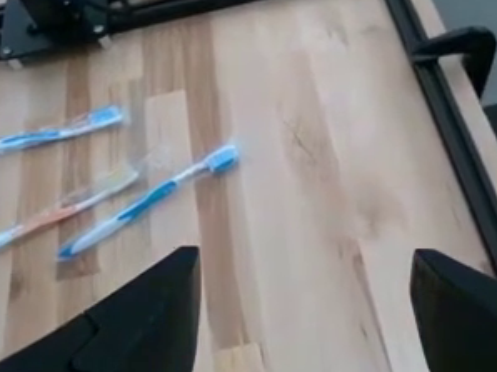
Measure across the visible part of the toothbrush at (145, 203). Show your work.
Actual size ≈ 18.4 cm
Edges: (58, 253), (237, 151)
Apparent size = √((237 − 58)² + (253 − 151)²) = 206 px
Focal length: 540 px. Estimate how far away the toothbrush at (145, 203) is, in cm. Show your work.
Depth = focal length × actual size ÷ apparent size = 540 × 18.4 ÷ 206 = 48.2 cm
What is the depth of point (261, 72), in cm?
55.8
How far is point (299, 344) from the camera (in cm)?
41.4
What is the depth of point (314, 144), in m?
0.503
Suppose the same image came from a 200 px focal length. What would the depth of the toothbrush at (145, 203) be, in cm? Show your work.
Depth = focal length × actual size ÷ apparent size = 200 × 18.4 ÷ 206 = 17.9 cm
